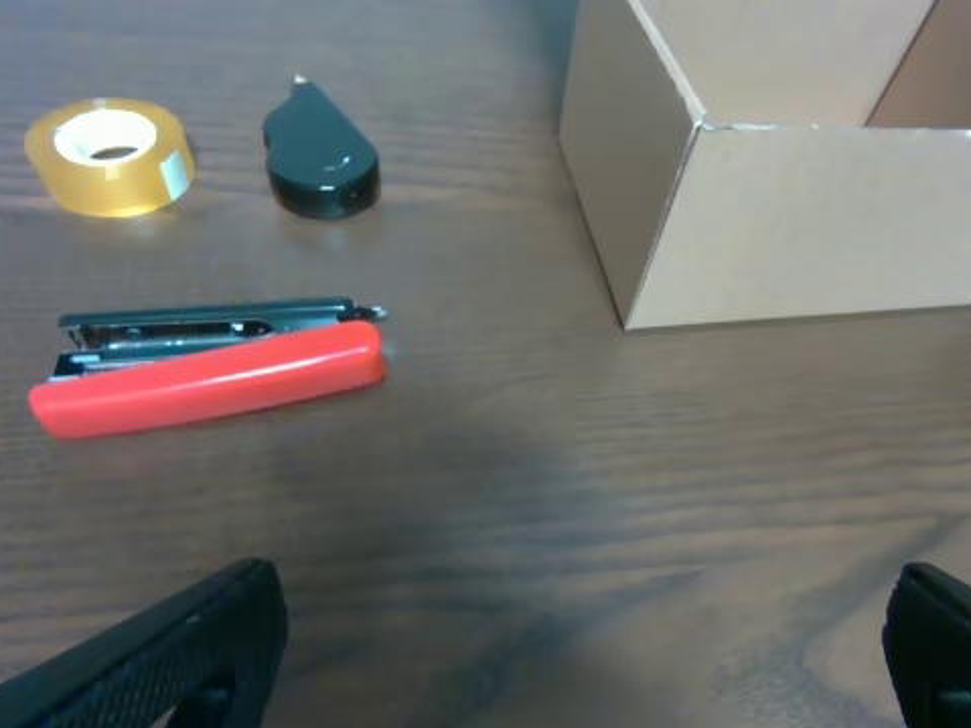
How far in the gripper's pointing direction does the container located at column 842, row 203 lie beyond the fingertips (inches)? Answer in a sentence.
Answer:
Ignoring sideways offset, the container is ahead of the fingertips along the gripper's pointing direction by 6.6 inches.
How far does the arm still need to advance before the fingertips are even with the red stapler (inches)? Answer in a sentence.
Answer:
In the pointing direction, the distance still to close between the jaws and the red stapler is 4.5 inches.
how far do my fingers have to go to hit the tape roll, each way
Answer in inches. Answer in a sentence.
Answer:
Reaching the tape roll means the fingers travel 7.6 inches to the left, 1.2 inches up and 8.2 inches forward.
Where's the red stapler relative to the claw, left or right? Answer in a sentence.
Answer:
The side of the gripper that the red stapler is on is the left.
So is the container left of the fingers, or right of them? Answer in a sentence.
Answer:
Aligning the TCP with the container requires a shift to the right.
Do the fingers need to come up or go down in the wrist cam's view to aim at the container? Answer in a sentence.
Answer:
Per the wrist feed, pointing the jaws at the container needs a move up.
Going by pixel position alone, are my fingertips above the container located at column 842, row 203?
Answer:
No.
